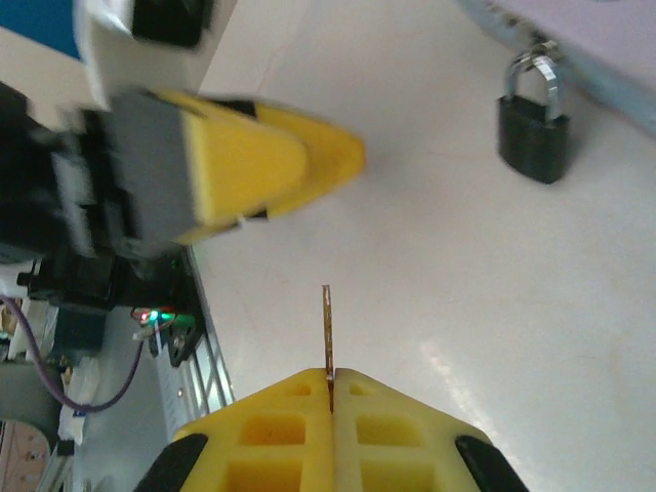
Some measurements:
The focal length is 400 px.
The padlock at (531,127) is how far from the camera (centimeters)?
about 15.5 cm

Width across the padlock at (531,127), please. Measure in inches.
about 1.1 in

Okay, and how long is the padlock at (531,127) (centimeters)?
about 4.9 cm

